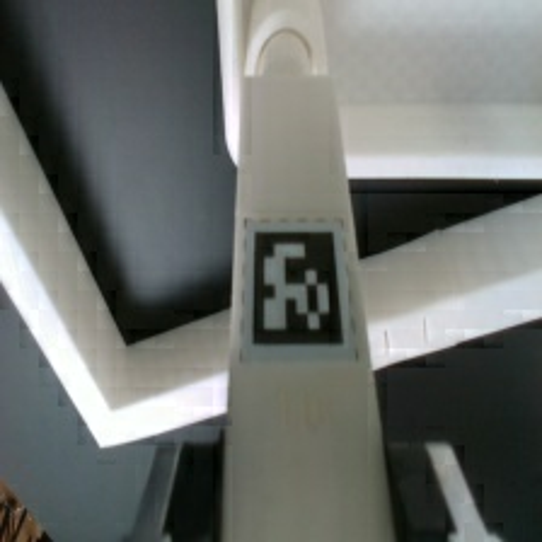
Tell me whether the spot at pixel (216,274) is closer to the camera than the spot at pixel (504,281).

no

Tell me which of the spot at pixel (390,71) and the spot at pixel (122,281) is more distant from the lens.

the spot at pixel (122,281)

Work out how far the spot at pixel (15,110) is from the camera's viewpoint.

19.3 centimetres

